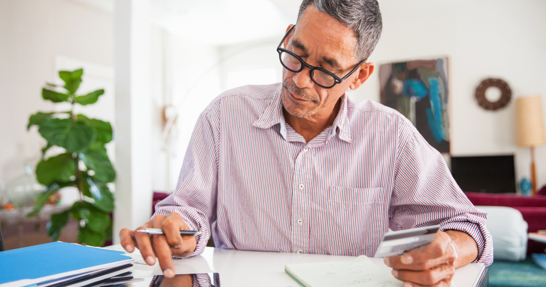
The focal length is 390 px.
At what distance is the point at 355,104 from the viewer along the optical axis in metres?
1.18

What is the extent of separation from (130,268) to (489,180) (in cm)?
517

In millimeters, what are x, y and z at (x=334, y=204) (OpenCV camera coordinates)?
(169, 168, 1069)

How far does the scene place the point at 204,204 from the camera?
1.09 meters

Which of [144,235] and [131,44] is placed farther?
[131,44]

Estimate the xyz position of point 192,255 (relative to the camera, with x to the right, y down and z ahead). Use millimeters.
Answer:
(-188, 261, 907)

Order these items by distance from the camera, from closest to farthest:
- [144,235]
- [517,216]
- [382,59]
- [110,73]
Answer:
[144,235]
[517,216]
[110,73]
[382,59]

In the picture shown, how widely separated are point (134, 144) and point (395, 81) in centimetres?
409

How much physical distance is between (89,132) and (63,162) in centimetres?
30

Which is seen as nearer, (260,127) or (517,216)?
(260,127)

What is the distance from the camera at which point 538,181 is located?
192 inches

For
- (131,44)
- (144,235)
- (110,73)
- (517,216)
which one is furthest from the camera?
(110,73)

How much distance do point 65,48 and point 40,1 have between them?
0.50 m

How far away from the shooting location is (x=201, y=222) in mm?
971

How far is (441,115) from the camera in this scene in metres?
5.35

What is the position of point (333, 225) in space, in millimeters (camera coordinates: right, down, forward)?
(167, 226, 1074)

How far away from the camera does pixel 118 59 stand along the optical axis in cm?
270

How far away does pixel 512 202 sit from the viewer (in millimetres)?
2354

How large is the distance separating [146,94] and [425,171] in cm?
218

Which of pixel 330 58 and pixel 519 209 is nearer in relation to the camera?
pixel 330 58

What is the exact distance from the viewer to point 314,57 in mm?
1010

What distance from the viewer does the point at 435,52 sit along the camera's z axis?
536cm

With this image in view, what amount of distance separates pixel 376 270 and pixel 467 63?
17.2ft
